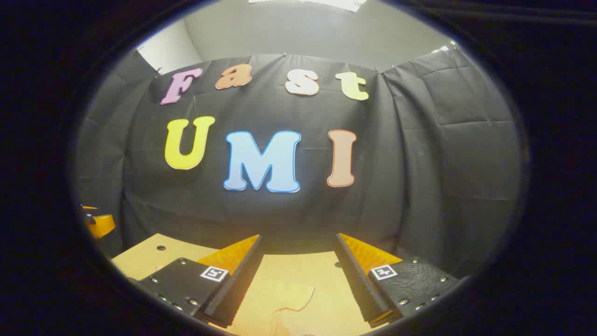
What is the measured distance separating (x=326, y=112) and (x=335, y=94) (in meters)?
0.228

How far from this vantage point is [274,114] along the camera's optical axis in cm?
72.9

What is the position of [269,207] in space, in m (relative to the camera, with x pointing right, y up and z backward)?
(-0.128, -0.176, -0.621)

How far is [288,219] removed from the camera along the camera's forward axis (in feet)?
2.071

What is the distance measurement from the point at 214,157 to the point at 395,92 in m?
1.539

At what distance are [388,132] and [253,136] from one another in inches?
31.56

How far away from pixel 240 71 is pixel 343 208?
123.8cm

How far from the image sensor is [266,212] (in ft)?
2.023

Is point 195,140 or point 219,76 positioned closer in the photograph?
point 195,140

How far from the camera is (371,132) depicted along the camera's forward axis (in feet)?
2.637

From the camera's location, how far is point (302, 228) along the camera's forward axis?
64.1 centimetres

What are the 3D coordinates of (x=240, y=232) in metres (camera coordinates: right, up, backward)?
(-0.266, -0.312, -0.591)

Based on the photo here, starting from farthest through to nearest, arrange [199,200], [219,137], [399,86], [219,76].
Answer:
1. [399,86]
2. [219,76]
3. [219,137]
4. [199,200]

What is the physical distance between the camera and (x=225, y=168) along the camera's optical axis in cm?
62.7

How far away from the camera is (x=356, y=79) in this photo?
1.002m

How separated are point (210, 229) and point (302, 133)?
2.302ft

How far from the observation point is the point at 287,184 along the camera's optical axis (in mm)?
648

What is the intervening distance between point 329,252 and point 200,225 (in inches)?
25.44

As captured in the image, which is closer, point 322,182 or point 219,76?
point 322,182

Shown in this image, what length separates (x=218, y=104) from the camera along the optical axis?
0.699m

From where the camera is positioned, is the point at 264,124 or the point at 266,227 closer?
the point at 266,227

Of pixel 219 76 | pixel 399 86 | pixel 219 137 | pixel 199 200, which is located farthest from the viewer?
pixel 399 86

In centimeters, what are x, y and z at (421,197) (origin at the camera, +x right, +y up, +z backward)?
(61.0, -14.1, -54.6)
